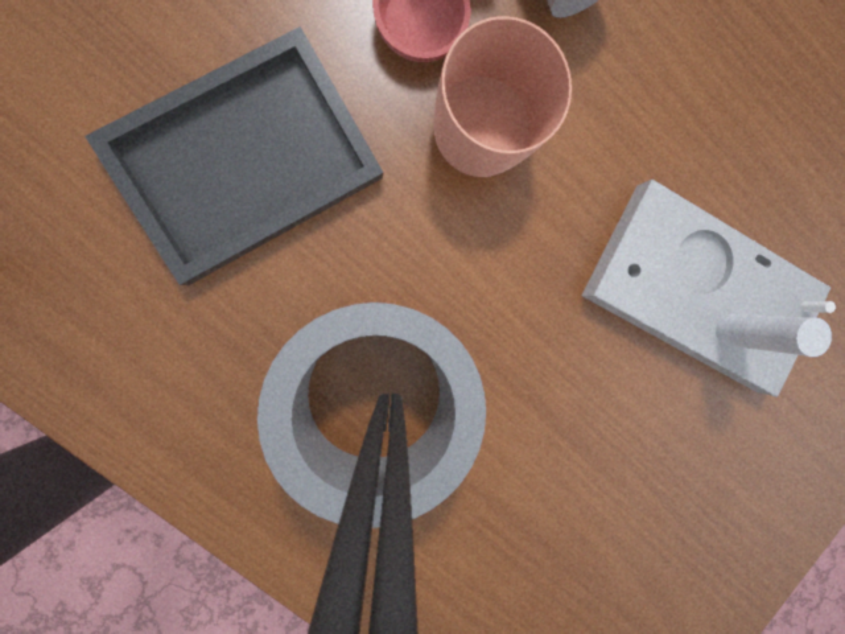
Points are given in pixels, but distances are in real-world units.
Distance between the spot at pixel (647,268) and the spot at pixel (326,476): 21 cm
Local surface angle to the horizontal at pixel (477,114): 0°
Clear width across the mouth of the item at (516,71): 6 cm
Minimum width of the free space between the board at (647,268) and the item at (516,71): 7 cm
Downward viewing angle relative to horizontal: 83°
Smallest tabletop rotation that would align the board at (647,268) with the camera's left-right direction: 27°
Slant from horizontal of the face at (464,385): 0°
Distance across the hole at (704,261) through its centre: 4 cm
